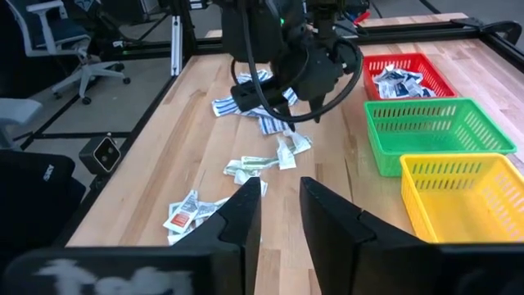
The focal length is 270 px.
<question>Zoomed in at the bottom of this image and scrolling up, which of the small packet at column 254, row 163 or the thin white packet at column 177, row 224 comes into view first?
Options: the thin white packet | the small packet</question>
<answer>the thin white packet</answer>
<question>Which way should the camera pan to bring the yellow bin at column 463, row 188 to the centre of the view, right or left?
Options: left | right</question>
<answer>right</answer>
